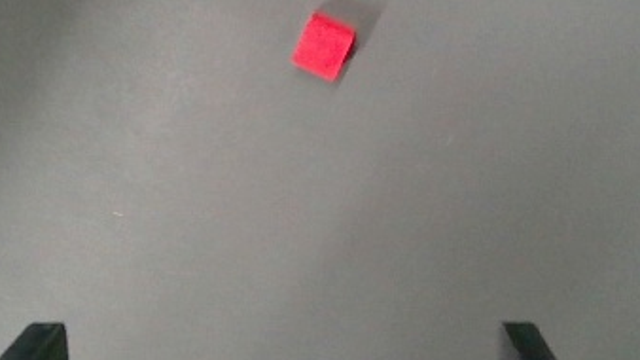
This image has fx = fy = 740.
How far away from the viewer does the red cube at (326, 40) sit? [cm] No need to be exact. Estimated at 55 centimeters.
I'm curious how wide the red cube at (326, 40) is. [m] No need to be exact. roughly 0.04 meters
